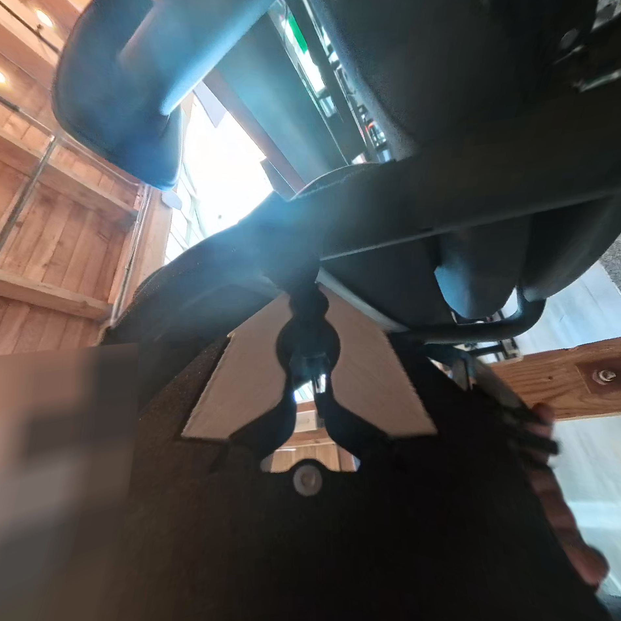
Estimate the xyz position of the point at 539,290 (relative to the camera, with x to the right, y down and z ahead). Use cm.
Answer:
(27.9, -2.5, 32.1)

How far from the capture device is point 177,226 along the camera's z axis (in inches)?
142.98

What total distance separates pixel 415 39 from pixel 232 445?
189 mm

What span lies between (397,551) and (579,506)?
151.51 inches

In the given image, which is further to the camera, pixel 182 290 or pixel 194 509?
pixel 182 290

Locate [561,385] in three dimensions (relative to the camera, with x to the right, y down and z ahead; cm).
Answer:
(69.4, 20.8, 72.8)

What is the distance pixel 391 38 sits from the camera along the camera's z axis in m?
0.13

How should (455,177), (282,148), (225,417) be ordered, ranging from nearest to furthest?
(225,417) → (455,177) → (282,148)

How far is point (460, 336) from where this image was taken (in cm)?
46.8

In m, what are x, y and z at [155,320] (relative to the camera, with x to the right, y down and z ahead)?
(-0.132, 0.008, 0.223)

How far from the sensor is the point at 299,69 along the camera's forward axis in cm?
74.1

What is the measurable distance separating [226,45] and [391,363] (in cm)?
24.6

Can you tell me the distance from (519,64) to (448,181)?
2.94 inches

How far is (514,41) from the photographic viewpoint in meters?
0.12

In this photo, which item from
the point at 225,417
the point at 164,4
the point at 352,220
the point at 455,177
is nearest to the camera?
the point at 225,417

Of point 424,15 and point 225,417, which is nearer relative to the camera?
point 225,417

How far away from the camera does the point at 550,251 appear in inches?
9.11

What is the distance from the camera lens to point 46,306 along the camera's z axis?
7.550ft

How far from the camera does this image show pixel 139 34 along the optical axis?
0.630ft

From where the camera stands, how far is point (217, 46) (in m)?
0.19

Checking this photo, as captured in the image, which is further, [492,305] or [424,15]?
[492,305]

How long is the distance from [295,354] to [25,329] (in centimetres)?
308.1

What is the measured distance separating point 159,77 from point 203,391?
0.26 meters
